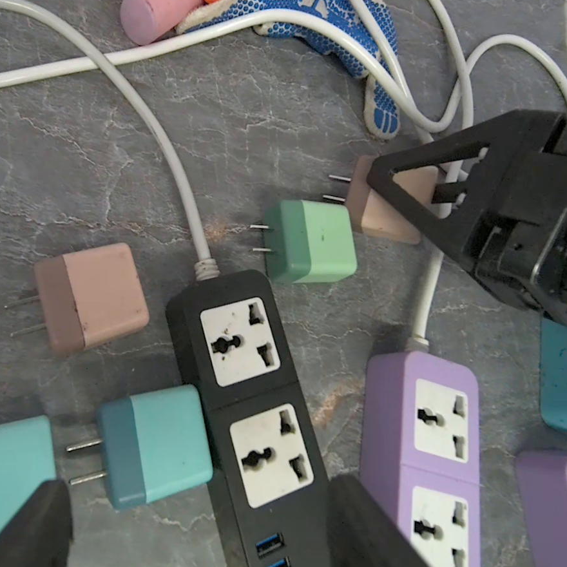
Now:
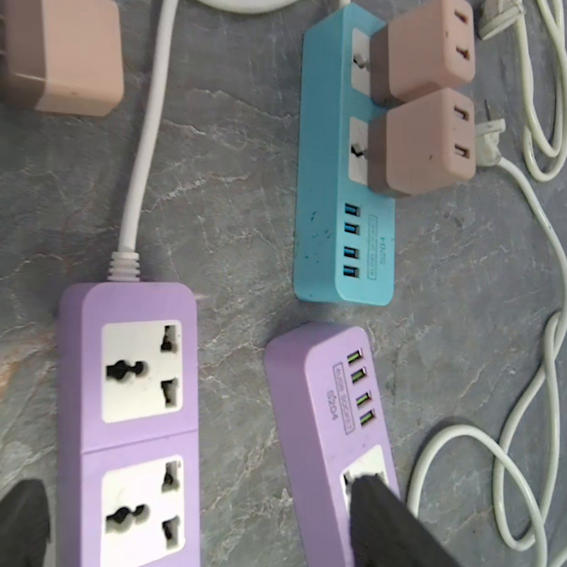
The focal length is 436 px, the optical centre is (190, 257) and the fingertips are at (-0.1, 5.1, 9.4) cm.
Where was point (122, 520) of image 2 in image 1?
[423, 533]
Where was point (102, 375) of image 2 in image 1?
[415, 413]
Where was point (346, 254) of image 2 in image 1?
out of view
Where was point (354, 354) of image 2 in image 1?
out of view
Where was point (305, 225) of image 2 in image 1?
[553, 359]
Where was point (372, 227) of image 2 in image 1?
out of view
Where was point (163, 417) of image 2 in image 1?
[454, 463]
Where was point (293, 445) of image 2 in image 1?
[546, 558]
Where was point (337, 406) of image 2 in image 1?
out of view
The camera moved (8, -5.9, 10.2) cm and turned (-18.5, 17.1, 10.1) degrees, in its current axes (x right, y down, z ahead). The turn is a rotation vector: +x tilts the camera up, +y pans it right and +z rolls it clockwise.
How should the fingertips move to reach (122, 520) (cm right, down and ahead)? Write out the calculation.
Match in image 1: (423, 533)
Lens distortion: small
With the camera's turn undone = (423, 533) rotated by (18.5, -17.1, -10.1) degrees = (282, 323)
Disparity in y = 323 − 520 = -197 px
Pixels from centre = 323 − 257 = 66 px
Depth = (focal length × move down − pixels from centre × move ahead) ÷ disparity = (436 × (-5.9) − 66 × 10.2) ÷ (-197) = (-2572.4 − 673.2) ÷ (-197) = -3245.6 ÷ (-197) = 16.5 cm
Right of the camera ≈ -2.6 cm
Down from the camera ≈ 9.4 cm
Offset = (right, down, depth) − fingertips = (-2.6, 9.4, 16.5) − (-0.1, 5.1, 9.4) = (-2.5, 4.3, 7.1) cm
Is that point where the fingertips would close? no
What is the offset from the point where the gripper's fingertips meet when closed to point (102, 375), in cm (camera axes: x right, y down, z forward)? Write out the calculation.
Match in image 1: (415, 413)
Lens distortion: small
With the camera's turn undone = (415, 413) rotated by (18.5, -17.1, -10.1) degrees = (271, 233)
Disparity in x = 271 − 102 = 169 px
Pixels from centre = 271 − 190 = 81 px
Depth = (focal length × move right − pixels from centre × move ahead) ÷ disparity = (436 × 8 − 81 × 10.2) ÷ 169 = (3488 − 826.2) ÷ 169 = 2661.8 ÷ 169 = 15.8 cm
Right of the camera ≈ -3.2 cm
Down from the camera ≈ 4.0 cm
Offset = (right, down, depth) − fingertips = (-3.2, 4.0, 15.8) − (-0.1, 5.1, 9.4) = (-3.1, -1.1, 6.4) cm
Is that point where the fingertips would close? no
